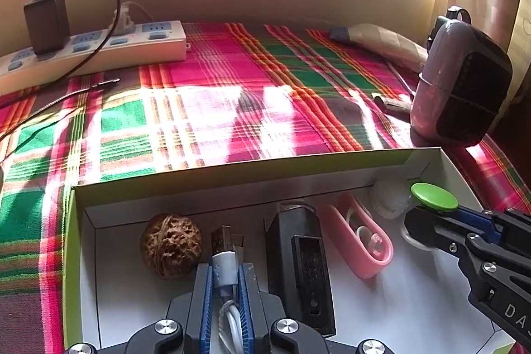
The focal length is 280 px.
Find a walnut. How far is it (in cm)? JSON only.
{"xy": [171, 246], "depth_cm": 11.3}
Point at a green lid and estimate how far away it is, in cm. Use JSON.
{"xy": [435, 196], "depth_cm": 13.1}
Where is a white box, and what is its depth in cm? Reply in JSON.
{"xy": [247, 169], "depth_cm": 13.2}
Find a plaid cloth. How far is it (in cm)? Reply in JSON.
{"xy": [224, 110], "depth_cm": 21.3}
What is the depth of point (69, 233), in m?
0.101
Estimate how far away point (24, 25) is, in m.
0.285
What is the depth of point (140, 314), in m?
0.115
